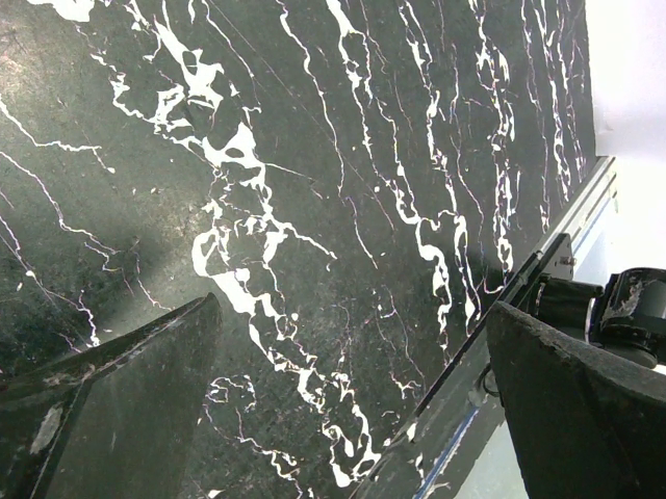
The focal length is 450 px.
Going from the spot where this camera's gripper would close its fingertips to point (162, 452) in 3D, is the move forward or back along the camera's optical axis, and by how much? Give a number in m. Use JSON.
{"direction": "back", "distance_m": 0.039}

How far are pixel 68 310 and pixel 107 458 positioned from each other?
0.11 meters

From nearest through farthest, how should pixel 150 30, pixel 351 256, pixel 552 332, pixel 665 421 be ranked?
pixel 665 421, pixel 552 332, pixel 150 30, pixel 351 256

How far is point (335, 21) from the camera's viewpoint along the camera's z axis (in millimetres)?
249

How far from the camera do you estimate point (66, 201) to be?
0.560 ft

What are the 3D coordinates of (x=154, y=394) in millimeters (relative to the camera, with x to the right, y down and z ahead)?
(-41, 34, 106)

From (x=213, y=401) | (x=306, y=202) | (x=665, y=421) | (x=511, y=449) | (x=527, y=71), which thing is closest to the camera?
(x=665, y=421)

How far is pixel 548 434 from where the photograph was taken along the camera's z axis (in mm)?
97

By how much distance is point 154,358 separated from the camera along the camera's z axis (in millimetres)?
106

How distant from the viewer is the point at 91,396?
0.08 m

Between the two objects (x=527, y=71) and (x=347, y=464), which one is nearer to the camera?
(x=347, y=464)

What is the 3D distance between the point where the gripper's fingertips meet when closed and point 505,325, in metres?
0.05

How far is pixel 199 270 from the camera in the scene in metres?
0.21

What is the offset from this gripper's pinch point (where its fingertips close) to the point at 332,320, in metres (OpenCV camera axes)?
(-0.006, 0.023, 0.125)

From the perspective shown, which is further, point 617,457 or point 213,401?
point 213,401

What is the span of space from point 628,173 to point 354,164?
1.770ft

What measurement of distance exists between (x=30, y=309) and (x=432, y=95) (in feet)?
0.88

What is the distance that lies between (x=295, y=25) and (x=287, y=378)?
0.19 m

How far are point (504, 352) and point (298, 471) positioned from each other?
0.19 m

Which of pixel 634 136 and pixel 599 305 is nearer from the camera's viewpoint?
pixel 599 305

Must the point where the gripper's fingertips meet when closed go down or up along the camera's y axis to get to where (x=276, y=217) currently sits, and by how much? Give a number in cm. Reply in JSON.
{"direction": "up", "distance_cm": 3.7}

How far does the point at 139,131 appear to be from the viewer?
18.6 centimetres

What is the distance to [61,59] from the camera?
16.5 centimetres

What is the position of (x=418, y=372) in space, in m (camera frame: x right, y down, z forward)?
(0.067, 0.096, 0.347)

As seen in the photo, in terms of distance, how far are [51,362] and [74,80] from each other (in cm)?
10.5

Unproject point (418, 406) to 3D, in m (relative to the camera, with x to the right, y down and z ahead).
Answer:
(0.069, 0.126, 0.356)

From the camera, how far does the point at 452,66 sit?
0.33 metres
